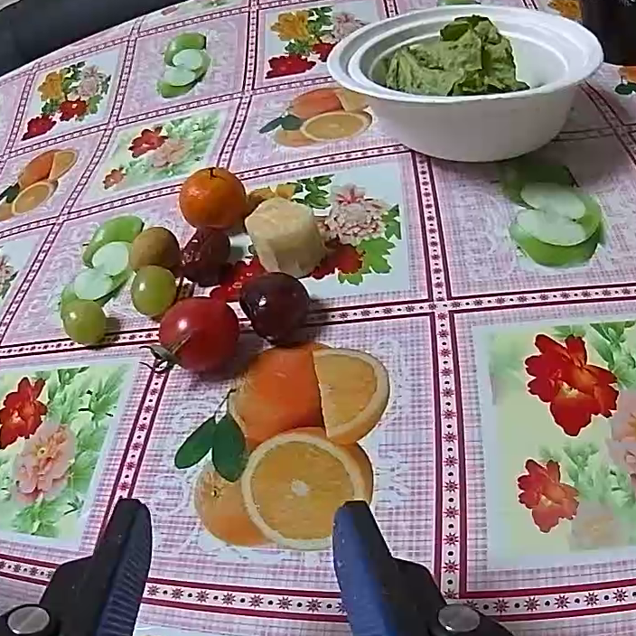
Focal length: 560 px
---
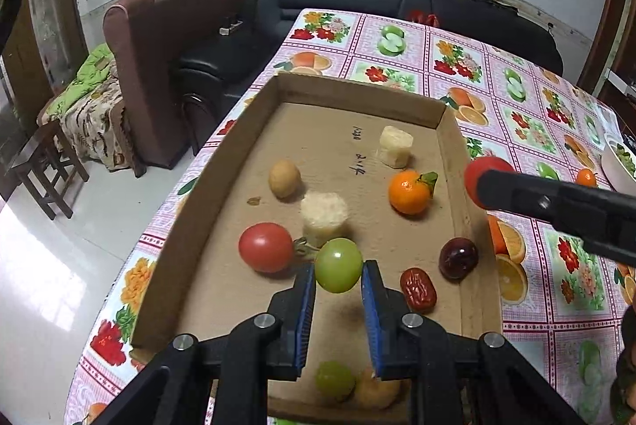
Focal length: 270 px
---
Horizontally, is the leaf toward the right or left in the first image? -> left
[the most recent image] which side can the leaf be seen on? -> right
